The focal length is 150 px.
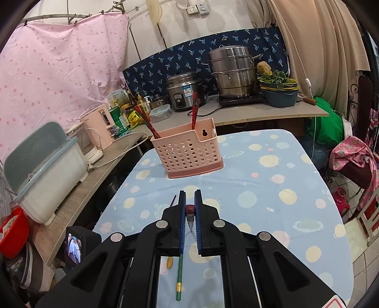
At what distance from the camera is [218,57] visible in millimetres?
674

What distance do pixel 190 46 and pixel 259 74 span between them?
22.98 inches

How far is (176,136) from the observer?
1.289 ft

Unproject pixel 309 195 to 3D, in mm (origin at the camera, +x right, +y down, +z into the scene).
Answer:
(281, 88, 256)

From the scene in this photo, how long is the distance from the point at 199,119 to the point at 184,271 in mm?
700

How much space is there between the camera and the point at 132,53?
3.547 ft

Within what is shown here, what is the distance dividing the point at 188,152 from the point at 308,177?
347 mm

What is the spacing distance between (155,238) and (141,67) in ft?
4.60

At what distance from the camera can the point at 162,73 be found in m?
1.10

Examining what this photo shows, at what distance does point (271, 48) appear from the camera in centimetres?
73.3

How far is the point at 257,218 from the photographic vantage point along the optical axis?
0.27m

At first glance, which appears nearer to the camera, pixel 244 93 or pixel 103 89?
pixel 244 93

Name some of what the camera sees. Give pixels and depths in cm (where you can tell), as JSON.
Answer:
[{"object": "rice cooker", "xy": [185, 91], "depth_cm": 89.3}, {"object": "pink bag", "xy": [355, 159]}, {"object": "wooden counter", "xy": [272, 114], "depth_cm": 61.1}]

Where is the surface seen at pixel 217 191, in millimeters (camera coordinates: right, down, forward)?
(70, 85, 371)

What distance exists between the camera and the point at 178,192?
0.41m

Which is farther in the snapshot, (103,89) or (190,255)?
(103,89)

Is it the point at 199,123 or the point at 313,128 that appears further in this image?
the point at 313,128

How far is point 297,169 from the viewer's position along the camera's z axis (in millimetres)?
333
